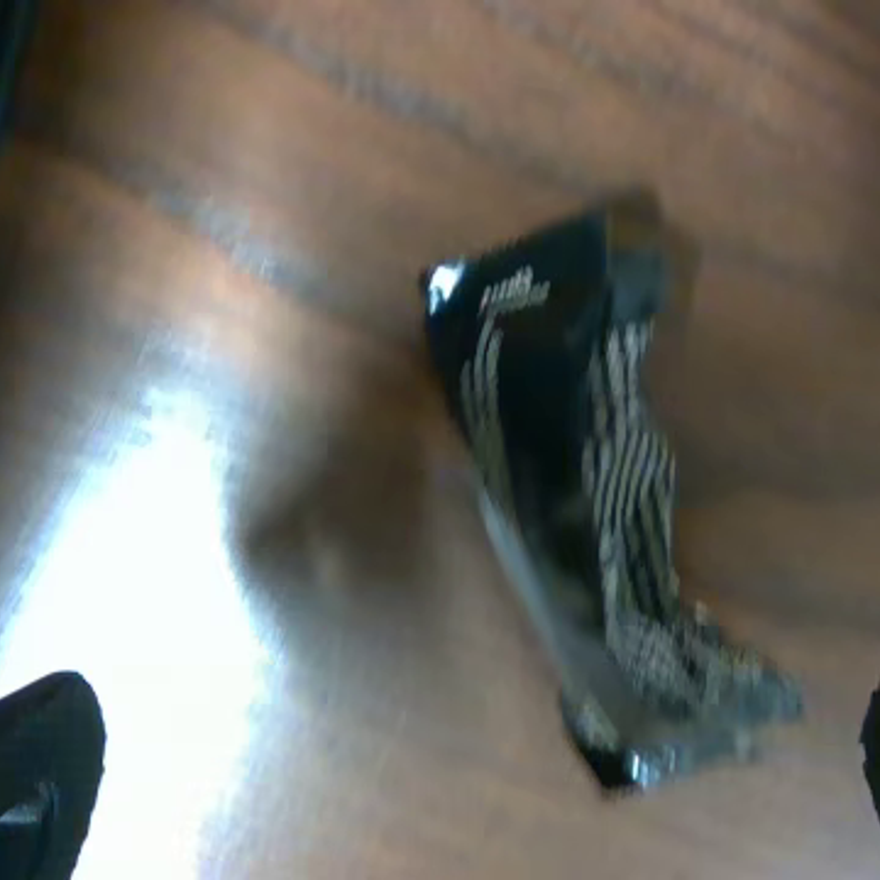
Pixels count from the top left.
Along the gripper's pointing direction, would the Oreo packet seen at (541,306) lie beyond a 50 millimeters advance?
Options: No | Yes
No
